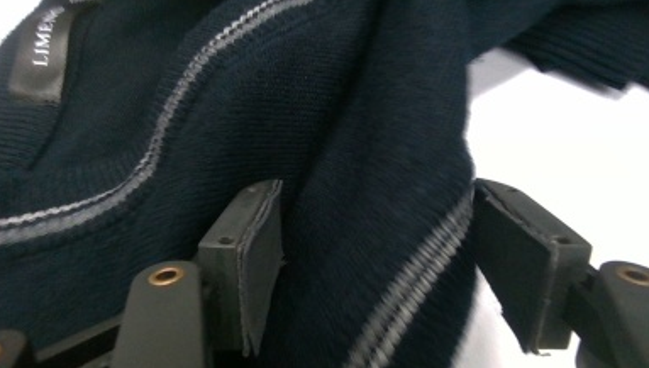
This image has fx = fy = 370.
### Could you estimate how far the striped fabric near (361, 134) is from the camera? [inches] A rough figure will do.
4

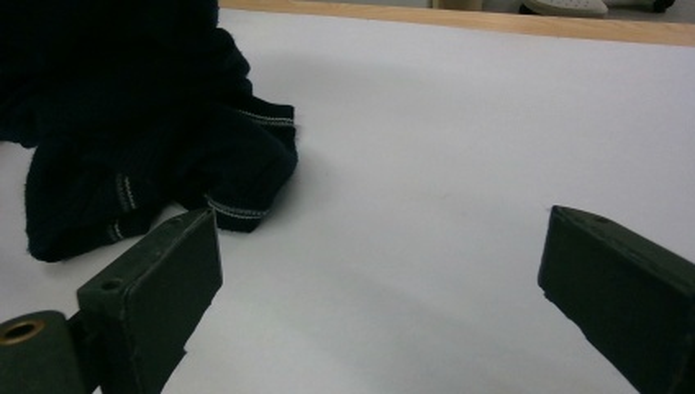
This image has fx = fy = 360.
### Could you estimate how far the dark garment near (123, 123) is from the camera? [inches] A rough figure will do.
7

